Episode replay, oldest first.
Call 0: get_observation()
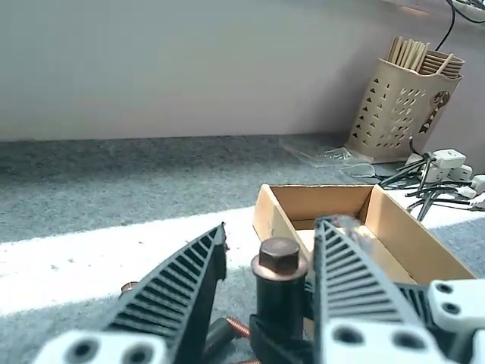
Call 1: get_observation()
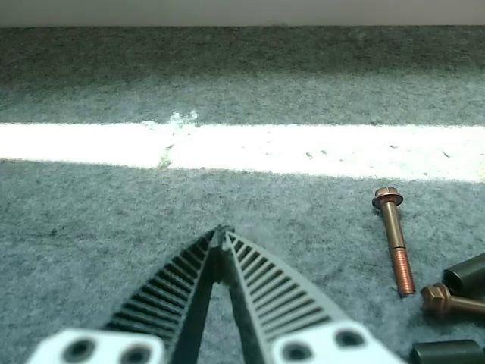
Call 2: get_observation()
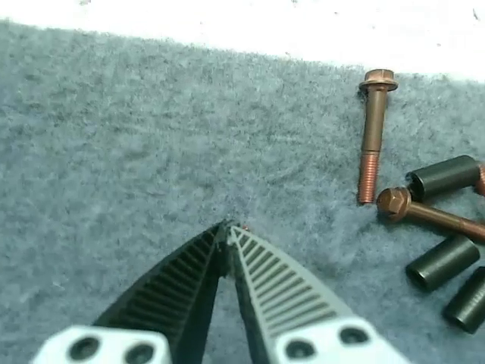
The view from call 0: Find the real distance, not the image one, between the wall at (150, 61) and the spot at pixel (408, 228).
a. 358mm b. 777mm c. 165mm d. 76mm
a
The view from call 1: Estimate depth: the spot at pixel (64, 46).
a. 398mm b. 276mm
a
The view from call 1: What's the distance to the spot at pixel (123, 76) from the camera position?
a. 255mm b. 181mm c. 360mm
c
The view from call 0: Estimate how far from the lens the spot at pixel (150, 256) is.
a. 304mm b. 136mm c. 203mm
a
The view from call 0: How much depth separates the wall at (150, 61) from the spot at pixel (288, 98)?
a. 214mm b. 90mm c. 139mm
c
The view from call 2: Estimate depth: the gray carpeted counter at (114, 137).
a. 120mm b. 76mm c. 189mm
c
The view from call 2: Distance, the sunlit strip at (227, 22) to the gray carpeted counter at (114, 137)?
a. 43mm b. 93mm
b
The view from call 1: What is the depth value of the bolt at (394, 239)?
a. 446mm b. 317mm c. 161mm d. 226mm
d
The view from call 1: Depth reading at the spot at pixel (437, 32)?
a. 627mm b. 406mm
b
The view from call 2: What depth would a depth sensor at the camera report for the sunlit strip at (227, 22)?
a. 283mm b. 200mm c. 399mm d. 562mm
b
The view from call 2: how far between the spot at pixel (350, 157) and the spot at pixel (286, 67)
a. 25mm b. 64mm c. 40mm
b
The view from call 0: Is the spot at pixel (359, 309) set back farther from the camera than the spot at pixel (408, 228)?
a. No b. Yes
a
